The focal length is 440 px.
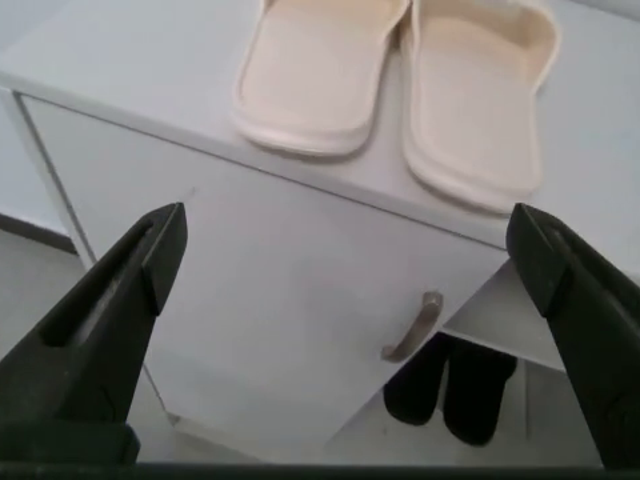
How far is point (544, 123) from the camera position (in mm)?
290

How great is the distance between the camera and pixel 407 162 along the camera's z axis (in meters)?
0.243

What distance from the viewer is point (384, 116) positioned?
0.862 ft

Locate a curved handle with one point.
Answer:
(415, 332)

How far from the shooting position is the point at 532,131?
0.873 ft
